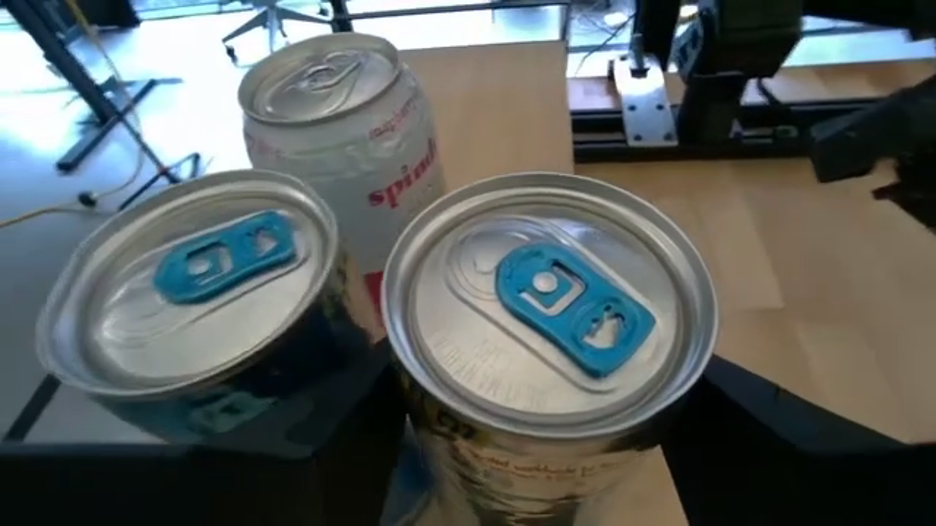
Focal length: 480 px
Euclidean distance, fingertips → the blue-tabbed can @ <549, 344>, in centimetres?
~3.1 centimetres

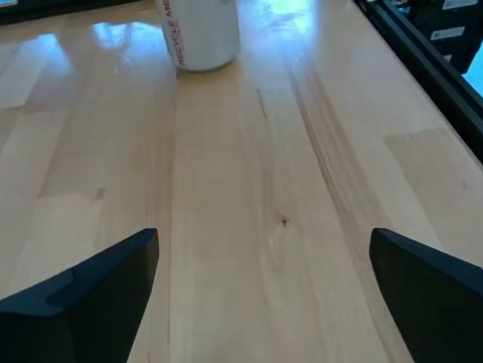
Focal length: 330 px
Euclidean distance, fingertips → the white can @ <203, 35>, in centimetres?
~20.8 centimetres

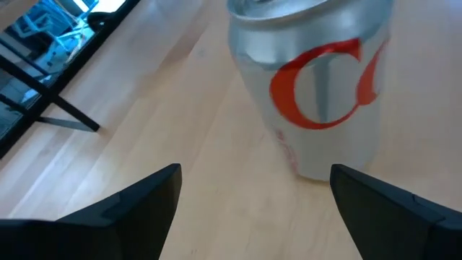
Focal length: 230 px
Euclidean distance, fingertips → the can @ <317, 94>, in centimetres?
~4.5 centimetres

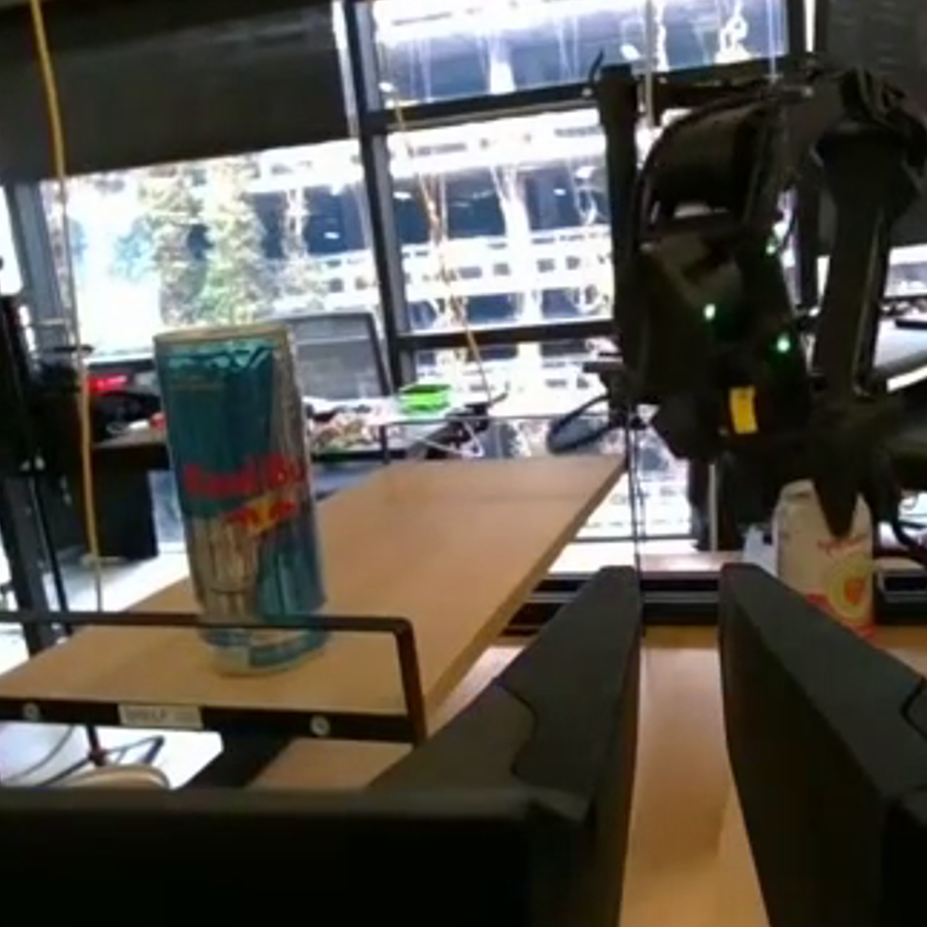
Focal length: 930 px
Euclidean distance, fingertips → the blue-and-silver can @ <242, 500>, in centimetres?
~28.1 centimetres

